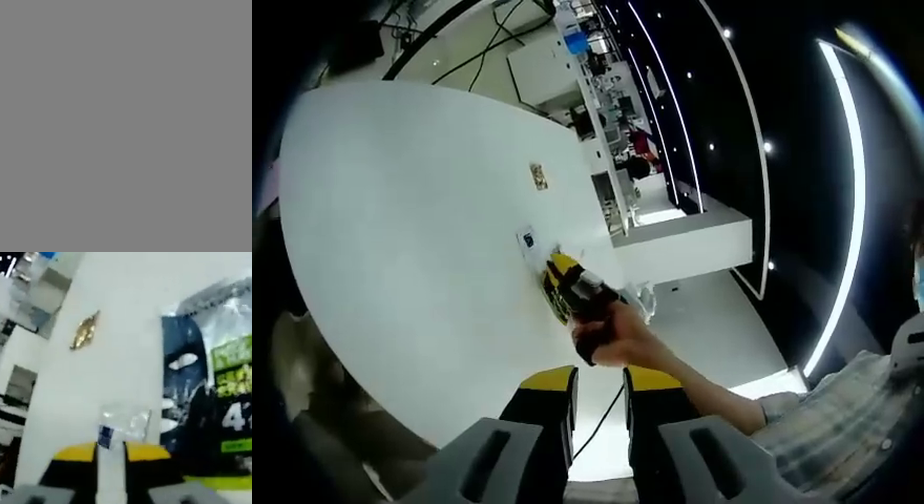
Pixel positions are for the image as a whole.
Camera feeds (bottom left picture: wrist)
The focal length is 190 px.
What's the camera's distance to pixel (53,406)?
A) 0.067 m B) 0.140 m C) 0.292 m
C
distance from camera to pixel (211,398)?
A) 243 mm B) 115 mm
B
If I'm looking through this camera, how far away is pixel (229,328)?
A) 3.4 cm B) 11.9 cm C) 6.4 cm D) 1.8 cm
B
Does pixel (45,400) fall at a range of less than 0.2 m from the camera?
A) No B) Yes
A
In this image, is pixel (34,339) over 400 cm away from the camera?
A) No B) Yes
A
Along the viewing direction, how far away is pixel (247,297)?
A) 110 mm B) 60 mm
A
